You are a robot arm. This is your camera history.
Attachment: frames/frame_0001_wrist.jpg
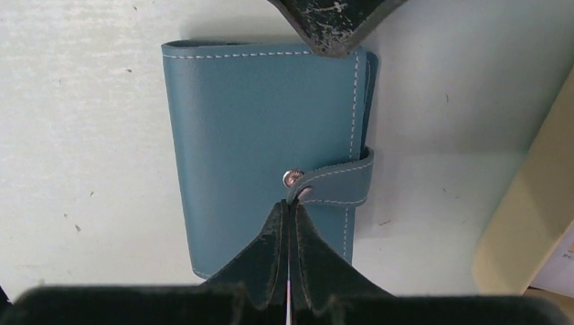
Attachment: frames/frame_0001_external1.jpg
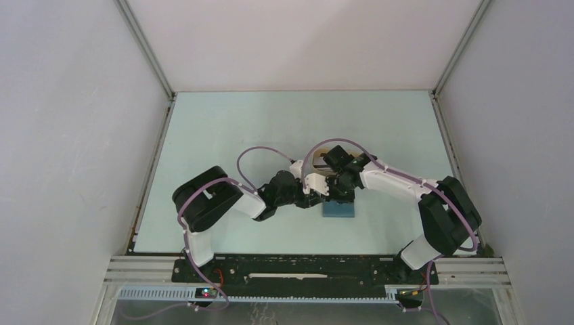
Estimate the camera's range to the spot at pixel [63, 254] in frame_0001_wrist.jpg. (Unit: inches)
8.1 in
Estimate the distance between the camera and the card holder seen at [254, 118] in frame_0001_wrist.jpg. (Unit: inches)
5.9 in
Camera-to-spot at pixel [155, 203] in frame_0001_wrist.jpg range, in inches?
7.5 in
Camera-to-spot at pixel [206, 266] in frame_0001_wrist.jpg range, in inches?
7.3 in
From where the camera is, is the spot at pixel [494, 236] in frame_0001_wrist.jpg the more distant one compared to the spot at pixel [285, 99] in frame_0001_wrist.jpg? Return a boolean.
true
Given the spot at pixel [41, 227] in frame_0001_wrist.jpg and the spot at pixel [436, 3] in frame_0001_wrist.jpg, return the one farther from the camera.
the spot at pixel [41, 227] in frame_0001_wrist.jpg
